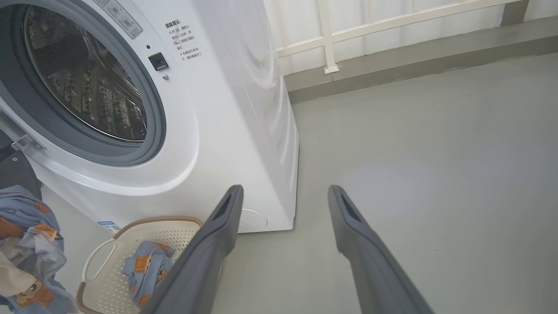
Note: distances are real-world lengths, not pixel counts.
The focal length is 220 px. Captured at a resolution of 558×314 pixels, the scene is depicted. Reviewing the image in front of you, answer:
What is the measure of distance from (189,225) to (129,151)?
0.220m

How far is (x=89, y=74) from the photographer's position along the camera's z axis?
1.905ft

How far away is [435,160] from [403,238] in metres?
0.267

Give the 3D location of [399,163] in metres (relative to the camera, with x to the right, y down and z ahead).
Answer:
(0.353, 0.026, 0.632)

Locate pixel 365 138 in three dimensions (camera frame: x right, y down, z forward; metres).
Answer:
(0.303, -0.057, 0.758)

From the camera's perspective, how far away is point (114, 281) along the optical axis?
1.694 ft

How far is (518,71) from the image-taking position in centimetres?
76.4

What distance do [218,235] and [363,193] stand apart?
1.876 ft

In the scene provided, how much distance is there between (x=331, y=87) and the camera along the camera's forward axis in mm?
1046

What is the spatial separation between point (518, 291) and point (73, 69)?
3.498 feet

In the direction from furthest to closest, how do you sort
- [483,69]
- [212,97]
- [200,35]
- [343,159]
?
[483,69] → [343,159] → [212,97] → [200,35]

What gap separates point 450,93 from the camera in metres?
0.801

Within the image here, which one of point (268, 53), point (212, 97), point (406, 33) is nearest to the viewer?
point (212, 97)

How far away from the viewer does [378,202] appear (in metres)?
0.561

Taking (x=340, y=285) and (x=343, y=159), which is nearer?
(x=340, y=285)

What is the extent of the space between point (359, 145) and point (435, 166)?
22.4 centimetres

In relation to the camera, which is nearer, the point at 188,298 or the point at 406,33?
the point at 188,298

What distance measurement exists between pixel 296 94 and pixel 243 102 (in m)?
0.775

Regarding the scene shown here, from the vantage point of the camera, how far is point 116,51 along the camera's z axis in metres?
0.303

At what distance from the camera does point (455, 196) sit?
0.507 m

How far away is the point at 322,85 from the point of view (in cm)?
104.4

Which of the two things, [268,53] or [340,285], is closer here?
[340,285]

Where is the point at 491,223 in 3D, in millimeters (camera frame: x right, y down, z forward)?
(444, 144, 438)
